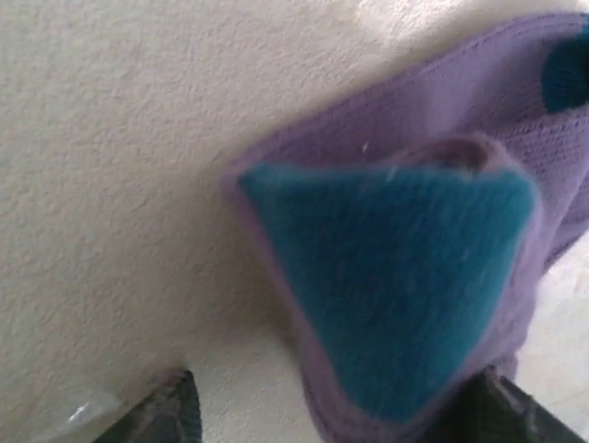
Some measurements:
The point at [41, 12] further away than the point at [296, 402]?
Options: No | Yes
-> No
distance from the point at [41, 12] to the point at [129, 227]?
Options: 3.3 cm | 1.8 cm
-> 3.3 cm
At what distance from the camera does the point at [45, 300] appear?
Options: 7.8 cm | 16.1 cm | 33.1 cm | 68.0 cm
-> 7.8 cm
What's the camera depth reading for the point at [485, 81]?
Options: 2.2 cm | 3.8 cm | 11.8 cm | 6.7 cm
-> 11.8 cm
